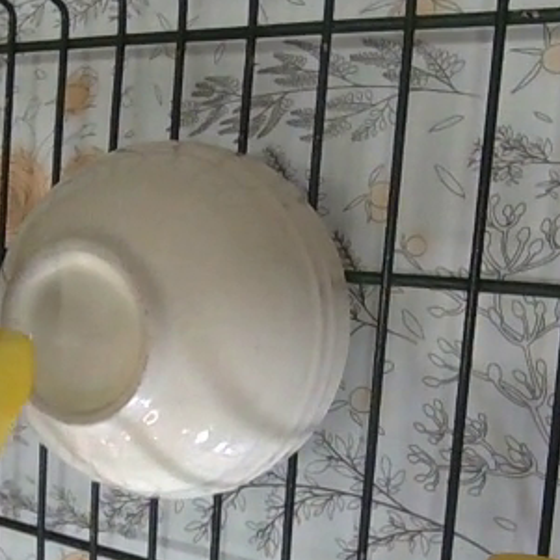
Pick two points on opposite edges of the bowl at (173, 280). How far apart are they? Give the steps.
Physical size ≈ 10.1 cm
Opposite edges: (127, 149), (228, 490)
Apparent size = √((228 − 127)² + (490 − 149)²) = 356 px
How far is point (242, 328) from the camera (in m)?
0.19
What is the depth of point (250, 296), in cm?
18.9
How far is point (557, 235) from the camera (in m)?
0.22
